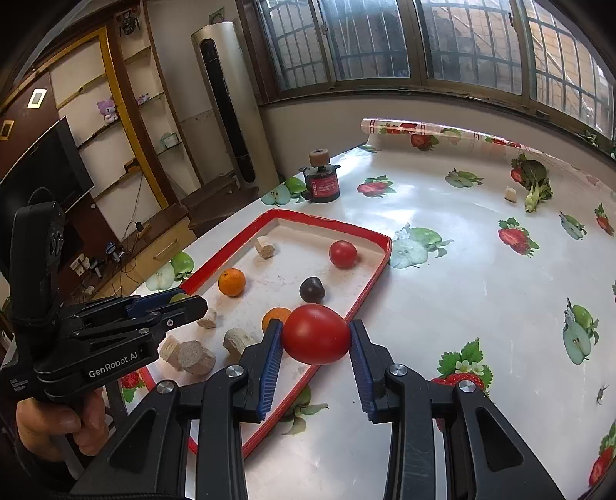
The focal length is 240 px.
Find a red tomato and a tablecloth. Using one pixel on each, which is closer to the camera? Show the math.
Red tomato: at (316, 334), depth ≈ 10.5 cm
Tablecloth: at (462, 277), depth ≈ 23.6 cm
Comparison: 10.5 < 23.6
Closer: red tomato
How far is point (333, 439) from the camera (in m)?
0.153
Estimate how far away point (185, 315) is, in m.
0.151
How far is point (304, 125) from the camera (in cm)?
162.2
